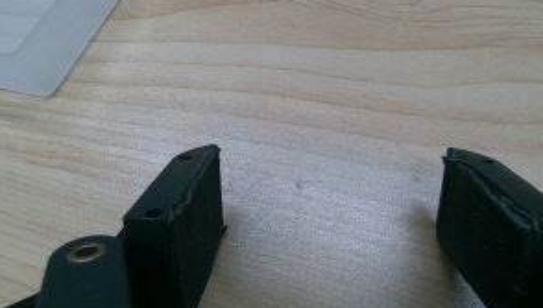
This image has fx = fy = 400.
Query: How far is point (172, 41) away from point (104, 233)? Give it in cm. Return JSON.
Result: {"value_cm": 7.1}
Query: What's nearer the camera in this picture, point (98, 142) or point (525, 248)? Return JSON.
Result: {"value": "point (525, 248)"}
Query: Which lies at a shorter distance from the camera: point (172, 41) or point (104, 233)? Return JSON.
Result: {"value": "point (104, 233)"}
Query: depth of point (28, 218)
Give it in cm. Return JSON.
Result: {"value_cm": 11.3}
Query: Depth estimate for point (108, 122), please. Give it in cm. Return JSON.
Result: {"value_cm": 12.8}
Query: What depth does the camera see point (85, 133) at? Give it in cm. Return JSON.
Result: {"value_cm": 12.7}
